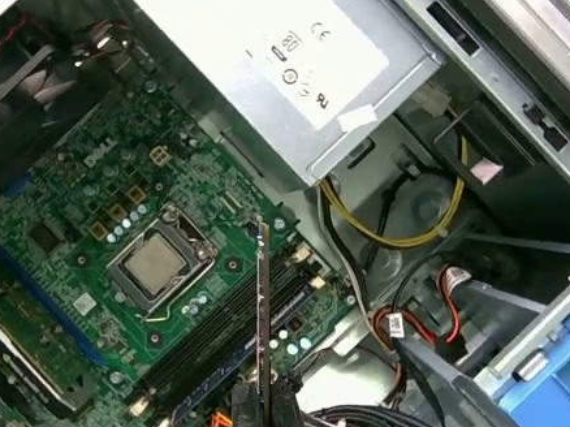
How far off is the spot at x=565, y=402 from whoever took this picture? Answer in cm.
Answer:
21.9
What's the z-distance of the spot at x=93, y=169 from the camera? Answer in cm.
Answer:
34.8
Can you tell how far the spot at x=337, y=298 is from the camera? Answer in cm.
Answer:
36.6
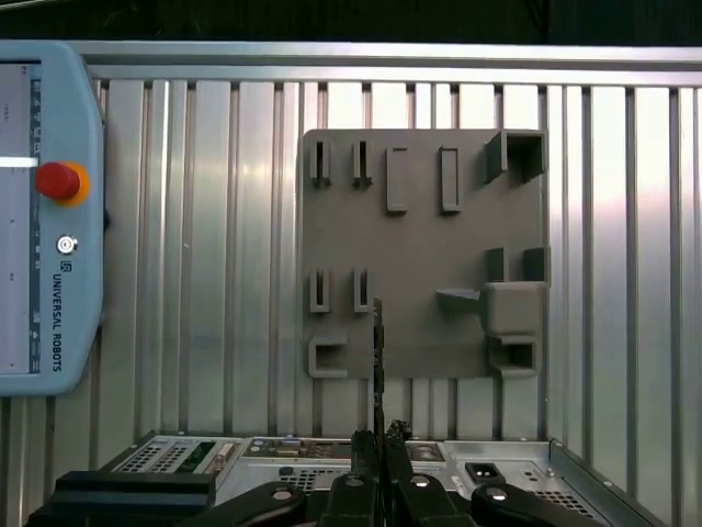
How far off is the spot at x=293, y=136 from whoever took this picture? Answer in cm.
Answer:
38.5
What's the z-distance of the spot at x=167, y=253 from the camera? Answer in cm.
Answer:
38.3
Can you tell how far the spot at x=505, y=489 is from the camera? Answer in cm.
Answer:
11.2
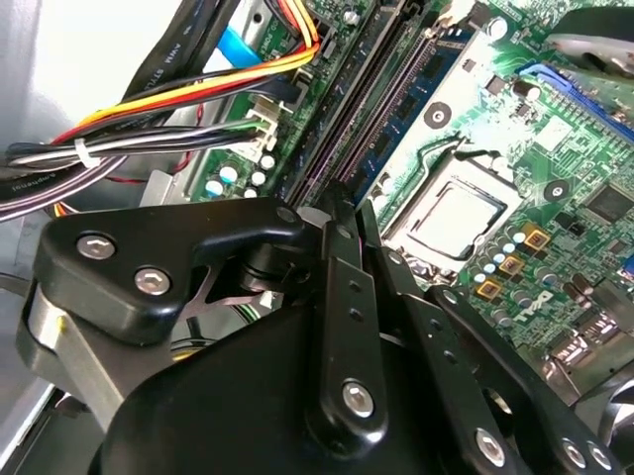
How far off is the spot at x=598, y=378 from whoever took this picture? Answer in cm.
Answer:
22.9
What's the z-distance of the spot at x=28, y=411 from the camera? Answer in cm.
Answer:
15.8
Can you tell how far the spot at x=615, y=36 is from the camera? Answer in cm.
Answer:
10.5
